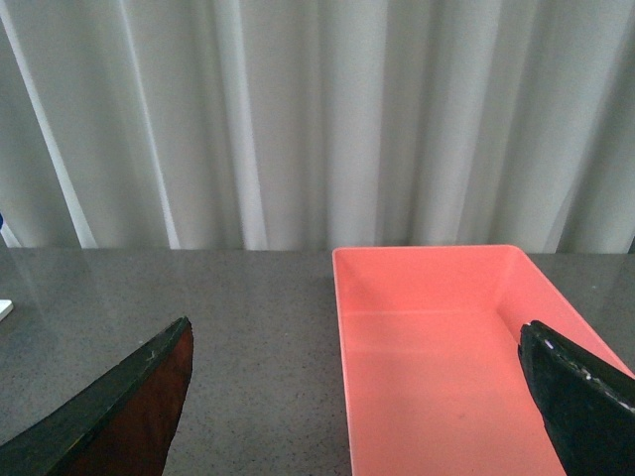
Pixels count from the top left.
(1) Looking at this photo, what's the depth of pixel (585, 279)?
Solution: Roughly 63.0 centimetres.
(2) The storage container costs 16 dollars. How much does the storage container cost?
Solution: The storage container costs 16 dollars.
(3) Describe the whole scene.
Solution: An empty coral-coloured bin sits on the right side of a dark grey surface, with a pale grey curtain hanging behind it. Two dark gripper fingers reach in from the lower left and right edges, and a small part of a white object shows at the far left.
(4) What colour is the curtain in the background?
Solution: Light grey
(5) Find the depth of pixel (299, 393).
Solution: Roughly 44.3 centimetres.
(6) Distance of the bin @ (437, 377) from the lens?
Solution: Roughly 45.7 centimetres.
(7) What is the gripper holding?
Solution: Nothing
